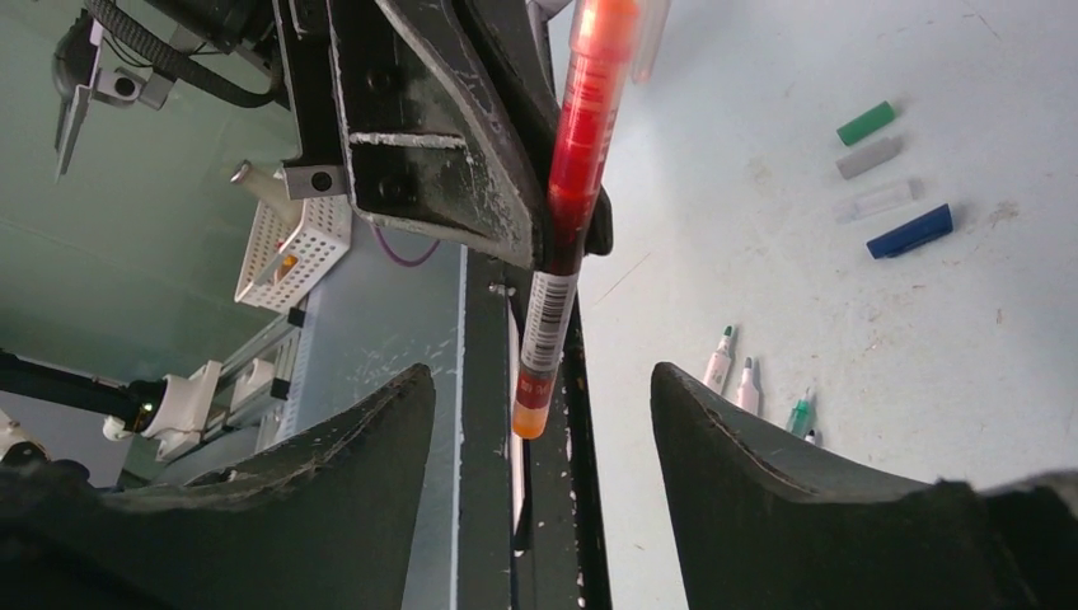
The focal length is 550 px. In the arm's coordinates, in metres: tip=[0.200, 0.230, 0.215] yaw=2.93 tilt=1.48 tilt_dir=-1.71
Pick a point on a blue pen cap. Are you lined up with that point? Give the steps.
Blue pen cap: at (929, 225)
Going straight down, the gripper lands at: (812, 503)
Error right in the picture ≈ 0.098 m
Error up in the picture ≈ 0.124 m
Picture right, in the arm's axes = (cos(yaw), sin(yaw)) = (cos(2.93), sin(2.93)) = (-0.978, 0.210)
Picture up, in the arm's axes = (-sin(yaw), cos(yaw)) = (-0.210, -0.978)
Move = error right × picture right + error up × picture up = 0.098 × (-0.978, 0.210) + 0.124 × (-0.210, -0.978) = (-0.122, -0.101) m
Goal = tip + move = (0.200, 0.230) + (-0.122, -0.101) = (0.078, 0.129) m
Distance to move = √((-0.122)² + (-0.101)²) = 0.158 m
Lined up (within 0.02 m)? 0.158 ≥ 0.02, so no
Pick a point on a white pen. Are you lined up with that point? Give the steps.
White pen: at (746, 390)
Going straight down, the gripper lands at: (812, 503)
Error right in the picture ≈ -0.018 m
Error up in the picture ≈ 0.067 m
Picture right, in the arm's axes = (cos(yaw), sin(yaw)) = (cos(2.93), sin(2.93)) = (-0.978, 0.210)
Picture up, in the arm's axes = (-sin(yaw), cos(yaw)) = (-0.210, -0.978)
Move = error right × picture right + error up × picture up = -0.018 × (-0.978, 0.210) + 0.067 × (-0.210, -0.978) = (0.004, -0.069) m
Goal = tip + move = (0.200, 0.230) + (0.004, -0.069) = (0.204, 0.161) m
Distance to move = √(0.004² + (-0.069)²) = 0.069 m
Lined up (within 0.02 m)? 0.069 ≥ 0.02, so no
